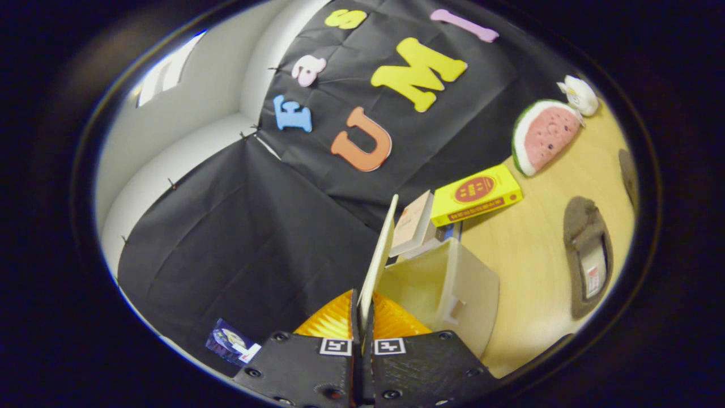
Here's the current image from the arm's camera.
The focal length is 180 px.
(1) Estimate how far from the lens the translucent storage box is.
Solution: Its depth is about 18.6 centimetres.
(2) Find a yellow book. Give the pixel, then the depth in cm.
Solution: x=475, y=194, 47.5 centimetres
